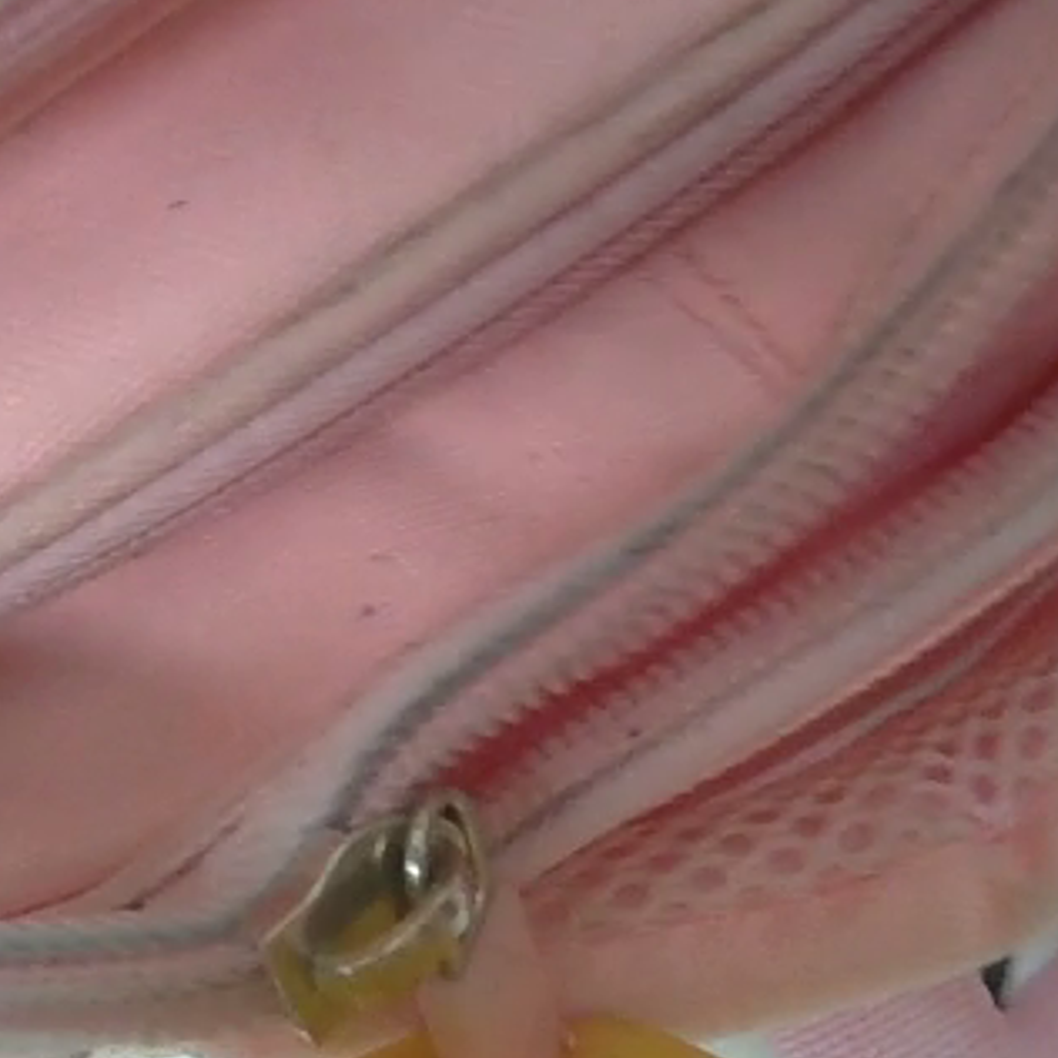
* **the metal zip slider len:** 0.018 meters.
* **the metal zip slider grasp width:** 0.012 meters.
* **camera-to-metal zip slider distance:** 0.099 meters.
